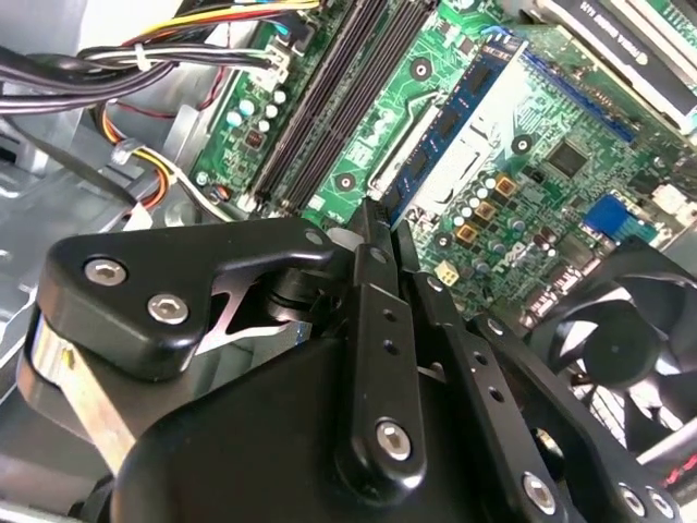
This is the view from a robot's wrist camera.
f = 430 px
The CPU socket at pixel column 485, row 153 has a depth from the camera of 24.7 cm.
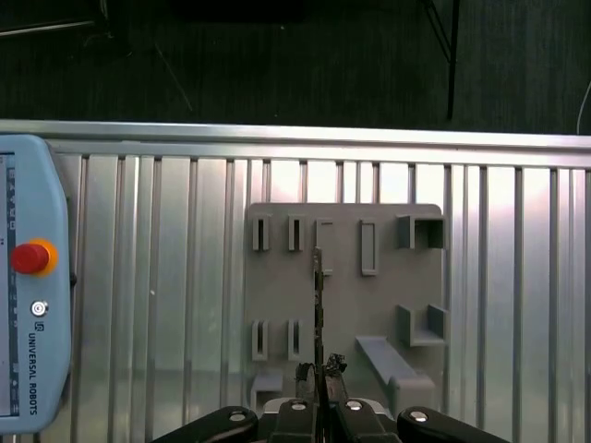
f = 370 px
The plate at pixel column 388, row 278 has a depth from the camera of 38.8 cm.
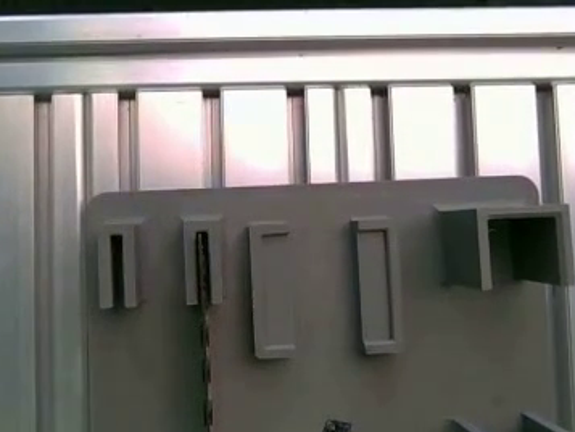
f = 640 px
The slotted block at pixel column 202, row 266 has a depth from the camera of 26.9 cm.
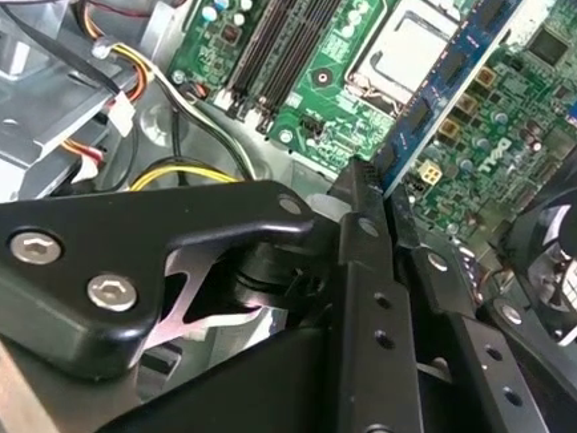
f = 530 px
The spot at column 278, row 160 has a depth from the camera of 35.2 cm.
